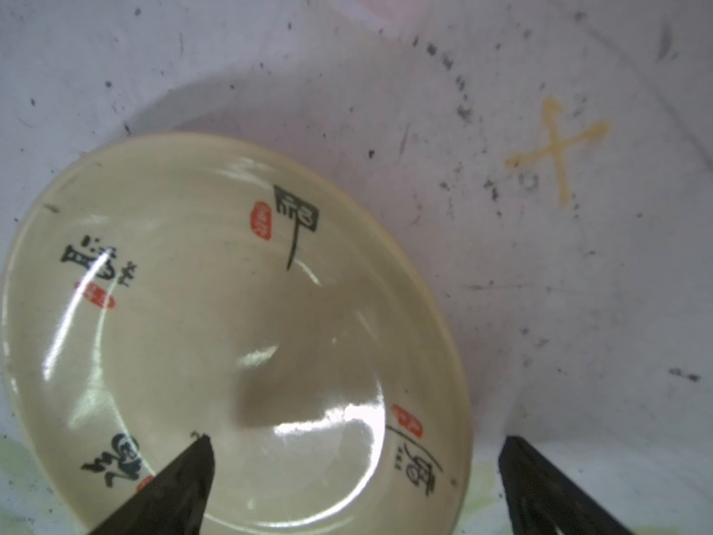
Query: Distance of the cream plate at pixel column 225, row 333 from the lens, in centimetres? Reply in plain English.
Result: From where the picture was taken, the cream plate at pixel column 225, row 333 is about 10.1 cm away.
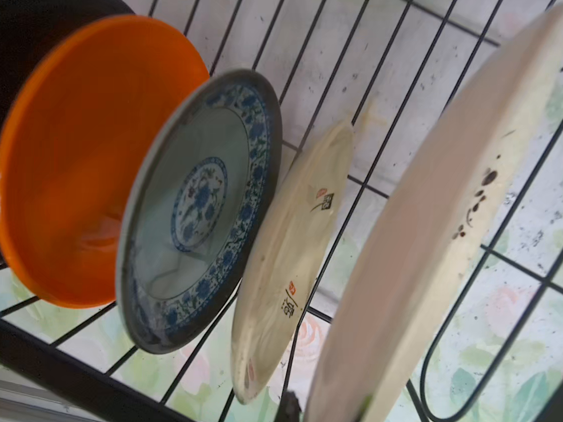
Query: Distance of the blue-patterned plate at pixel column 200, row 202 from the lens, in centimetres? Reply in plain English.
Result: From where the picture was taken, the blue-patterned plate at pixel column 200, row 202 is about 19.1 cm away.
